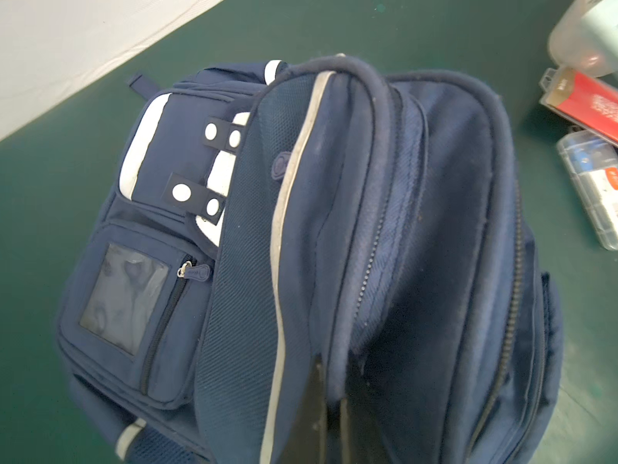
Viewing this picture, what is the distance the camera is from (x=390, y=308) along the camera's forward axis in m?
0.10

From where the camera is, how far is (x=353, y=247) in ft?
0.26

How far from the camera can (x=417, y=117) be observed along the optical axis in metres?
0.08

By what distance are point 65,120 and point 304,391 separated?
1.716 ft

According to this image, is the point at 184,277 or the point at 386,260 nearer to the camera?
the point at 386,260

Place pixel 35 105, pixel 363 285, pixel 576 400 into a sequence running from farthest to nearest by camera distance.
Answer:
pixel 35 105 > pixel 576 400 > pixel 363 285

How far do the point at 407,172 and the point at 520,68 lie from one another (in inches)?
14.77

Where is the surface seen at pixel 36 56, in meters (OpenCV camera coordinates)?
(-0.358, -0.216, 0.366)

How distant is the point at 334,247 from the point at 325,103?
5.4 cm

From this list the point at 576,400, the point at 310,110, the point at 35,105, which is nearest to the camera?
the point at 310,110

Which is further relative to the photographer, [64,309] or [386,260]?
[64,309]

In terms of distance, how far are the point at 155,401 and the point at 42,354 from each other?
0.668ft

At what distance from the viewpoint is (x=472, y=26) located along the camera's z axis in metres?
0.33

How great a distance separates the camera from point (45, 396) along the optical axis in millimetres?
319

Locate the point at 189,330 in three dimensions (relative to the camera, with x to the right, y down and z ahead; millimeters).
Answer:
(-102, 79, 235)

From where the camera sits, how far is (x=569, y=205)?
0.878 ft

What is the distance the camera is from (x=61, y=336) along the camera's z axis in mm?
289

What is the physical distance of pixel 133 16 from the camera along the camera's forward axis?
15.09 inches

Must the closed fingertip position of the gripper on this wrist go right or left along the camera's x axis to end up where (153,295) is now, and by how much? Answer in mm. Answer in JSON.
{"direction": "left", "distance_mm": 145}

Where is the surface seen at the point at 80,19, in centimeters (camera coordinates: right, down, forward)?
(-29.9, -26.2, 36.0)

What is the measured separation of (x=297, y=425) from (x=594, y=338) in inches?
13.46

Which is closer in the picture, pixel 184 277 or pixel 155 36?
pixel 184 277

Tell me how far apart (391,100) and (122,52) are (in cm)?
49.9

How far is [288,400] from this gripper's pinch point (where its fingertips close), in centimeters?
2.4

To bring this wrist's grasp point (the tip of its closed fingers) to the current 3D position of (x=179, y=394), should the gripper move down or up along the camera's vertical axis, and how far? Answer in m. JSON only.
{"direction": "down", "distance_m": 0.076}

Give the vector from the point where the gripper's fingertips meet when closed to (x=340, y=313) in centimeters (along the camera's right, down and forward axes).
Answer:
(0.3, -2.6, -1.8)

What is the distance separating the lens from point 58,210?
37.3cm
